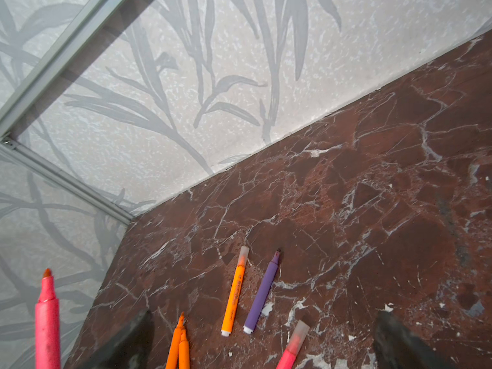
Input: Rebuilding this photo as paper cutout layers, should the purple pen located at (x=266, y=286) be placed behind the red pen located at (x=46, y=309)?
Output: yes
Input: If the image were flipped vertically, which would be further left, the red pen located at (x=46, y=309) or the purple pen located at (x=266, y=286)?
Output: the red pen
Input: Would a person facing the camera need to reach to their left to get the red pen located at (x=46, y=309)?
Output: no
